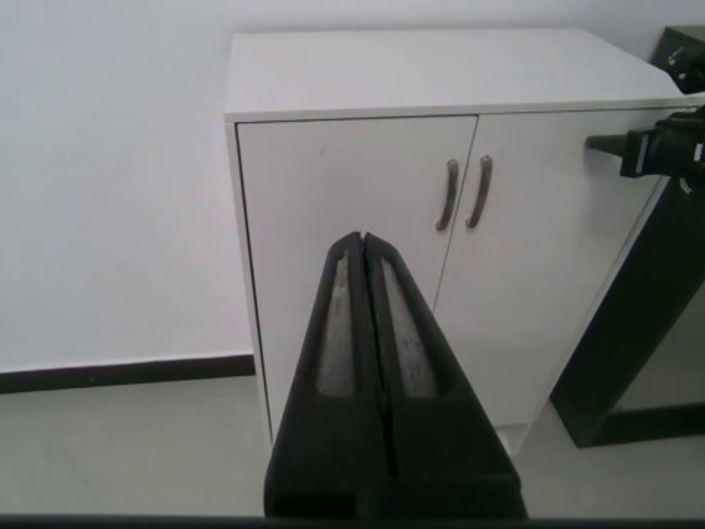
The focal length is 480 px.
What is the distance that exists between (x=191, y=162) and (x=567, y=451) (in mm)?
959

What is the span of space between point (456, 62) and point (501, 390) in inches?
21.23

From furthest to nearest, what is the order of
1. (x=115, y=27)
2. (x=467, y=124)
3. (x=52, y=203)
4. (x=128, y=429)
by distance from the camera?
(x=128, y=429) > (x=52, y=203) > (x=115, y=27) > (x=467, y=124)

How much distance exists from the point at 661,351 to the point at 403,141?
0.631 meters

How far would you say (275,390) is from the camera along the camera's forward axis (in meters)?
0.713

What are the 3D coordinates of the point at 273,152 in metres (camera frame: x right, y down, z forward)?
(-0.075, -0.107, 0.454)

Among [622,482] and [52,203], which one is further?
[622,482]

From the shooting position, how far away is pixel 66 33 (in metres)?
0.599

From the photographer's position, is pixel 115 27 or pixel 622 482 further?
pixel 622 482

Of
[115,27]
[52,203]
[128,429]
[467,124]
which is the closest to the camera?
[467,124]

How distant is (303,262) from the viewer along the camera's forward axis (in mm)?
556

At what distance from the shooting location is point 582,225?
60.3 cm

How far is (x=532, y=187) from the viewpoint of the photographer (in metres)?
0.549

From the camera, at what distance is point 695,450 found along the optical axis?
107.8cm

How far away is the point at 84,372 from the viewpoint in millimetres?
1019

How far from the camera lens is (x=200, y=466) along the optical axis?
950 mm

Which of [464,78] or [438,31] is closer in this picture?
[464,78]

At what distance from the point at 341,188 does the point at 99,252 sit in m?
0.552

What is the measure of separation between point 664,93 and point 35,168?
0.834 meters

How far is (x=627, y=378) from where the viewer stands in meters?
0.860

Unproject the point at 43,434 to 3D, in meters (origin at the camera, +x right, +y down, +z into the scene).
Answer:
(-0.658, 0.361, 0.971)

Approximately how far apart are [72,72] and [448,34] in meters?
0.514

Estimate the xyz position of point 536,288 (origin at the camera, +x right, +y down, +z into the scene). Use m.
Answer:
(0.249, 0.033, 0.667)
